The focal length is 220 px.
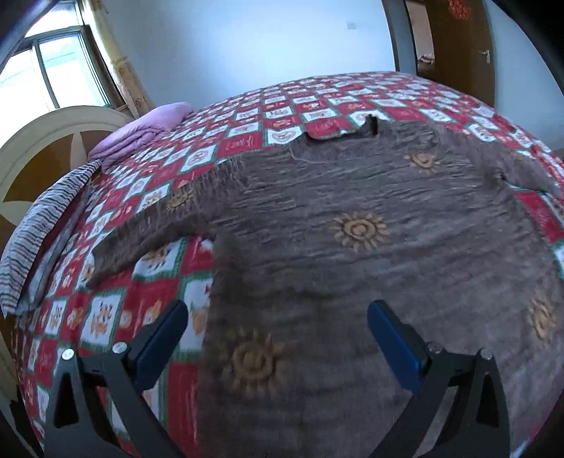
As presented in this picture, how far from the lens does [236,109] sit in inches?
28.63

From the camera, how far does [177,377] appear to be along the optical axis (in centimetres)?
14.3

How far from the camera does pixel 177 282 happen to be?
8.38 inches

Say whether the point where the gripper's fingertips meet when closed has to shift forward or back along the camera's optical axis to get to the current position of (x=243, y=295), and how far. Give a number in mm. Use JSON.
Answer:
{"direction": "forward", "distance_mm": 48}

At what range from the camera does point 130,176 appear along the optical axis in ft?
1.797

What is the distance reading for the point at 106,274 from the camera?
252 millimetres

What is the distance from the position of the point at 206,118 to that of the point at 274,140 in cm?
56.9

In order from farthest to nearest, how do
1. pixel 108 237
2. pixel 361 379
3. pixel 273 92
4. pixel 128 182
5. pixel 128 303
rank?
pixel 273 92
pixel 128 182
pixel 108 237
pixel 128 303
pixel 361 379

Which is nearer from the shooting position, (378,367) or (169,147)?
(378,367)

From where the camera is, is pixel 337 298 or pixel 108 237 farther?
pixel 108 237

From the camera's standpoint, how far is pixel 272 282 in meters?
0.181

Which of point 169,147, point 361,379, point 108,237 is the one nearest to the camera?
point 361,379

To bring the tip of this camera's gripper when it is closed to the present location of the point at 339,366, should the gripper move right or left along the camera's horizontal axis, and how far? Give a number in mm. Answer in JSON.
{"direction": "right", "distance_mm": 43}

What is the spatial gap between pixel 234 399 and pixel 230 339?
1.90 inches

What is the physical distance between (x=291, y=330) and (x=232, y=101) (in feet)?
3.769

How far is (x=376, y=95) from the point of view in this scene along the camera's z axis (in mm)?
493

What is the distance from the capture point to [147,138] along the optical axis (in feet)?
2.552

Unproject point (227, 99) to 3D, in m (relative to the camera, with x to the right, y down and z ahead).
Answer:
(-0.286, -0.829, 1.064)

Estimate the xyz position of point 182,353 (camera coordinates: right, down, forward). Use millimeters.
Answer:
(-82, 100, 157)

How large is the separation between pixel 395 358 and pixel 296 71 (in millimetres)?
2226

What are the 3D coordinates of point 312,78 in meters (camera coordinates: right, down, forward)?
(0.204, -0.894, 0.940)

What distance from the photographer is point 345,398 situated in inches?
4.17

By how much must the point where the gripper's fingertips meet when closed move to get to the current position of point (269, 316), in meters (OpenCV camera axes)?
(-0.004, 0.025, 0.030)

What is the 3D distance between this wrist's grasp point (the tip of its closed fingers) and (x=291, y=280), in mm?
49

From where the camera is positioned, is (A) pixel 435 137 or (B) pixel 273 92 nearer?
(A) pixel 435 137

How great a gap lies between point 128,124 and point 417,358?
1350mm

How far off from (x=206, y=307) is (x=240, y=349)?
0.188 ft
